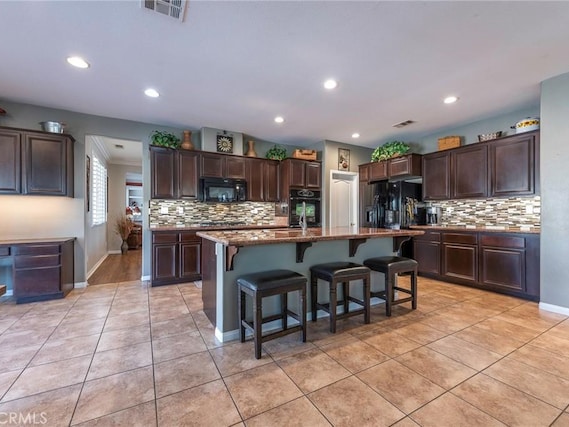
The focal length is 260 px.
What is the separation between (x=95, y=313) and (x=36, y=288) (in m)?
1.09

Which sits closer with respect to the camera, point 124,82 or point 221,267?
point 221,267

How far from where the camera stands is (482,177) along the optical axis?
4.13m

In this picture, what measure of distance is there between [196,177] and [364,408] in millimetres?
4145

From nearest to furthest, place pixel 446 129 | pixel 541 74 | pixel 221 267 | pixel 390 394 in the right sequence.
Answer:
1. pixel 390 394
2. pixel 221 267
3. pixel 541 74
4. pixel 446 129

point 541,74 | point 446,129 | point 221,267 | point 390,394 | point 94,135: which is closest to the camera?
point 390,394

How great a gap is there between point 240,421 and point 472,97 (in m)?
4.41

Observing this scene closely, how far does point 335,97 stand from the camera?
3545 millimetres

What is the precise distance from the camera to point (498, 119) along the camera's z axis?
4257 millimetres

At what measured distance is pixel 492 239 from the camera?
3.75 m

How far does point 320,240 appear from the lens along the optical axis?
2403 mm

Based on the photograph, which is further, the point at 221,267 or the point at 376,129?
the point at 376,129

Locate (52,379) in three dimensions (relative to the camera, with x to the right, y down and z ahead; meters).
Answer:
(-1.61, 1.15, 1.78)

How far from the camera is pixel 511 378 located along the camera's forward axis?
183 centimetres

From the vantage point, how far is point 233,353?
2.14 m

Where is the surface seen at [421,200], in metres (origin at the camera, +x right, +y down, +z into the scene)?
(2.67, -0.25, 5.17)

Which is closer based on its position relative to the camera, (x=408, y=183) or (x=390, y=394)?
(x=390, y=394)

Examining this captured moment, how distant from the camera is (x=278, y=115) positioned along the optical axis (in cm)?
419

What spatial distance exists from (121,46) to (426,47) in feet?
9.34

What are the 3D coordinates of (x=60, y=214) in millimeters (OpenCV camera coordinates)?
(-3438, 15, 3939)

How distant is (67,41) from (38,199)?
8.59ft

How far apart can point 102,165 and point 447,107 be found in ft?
24.2

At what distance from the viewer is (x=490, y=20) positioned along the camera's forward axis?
7.01 ft
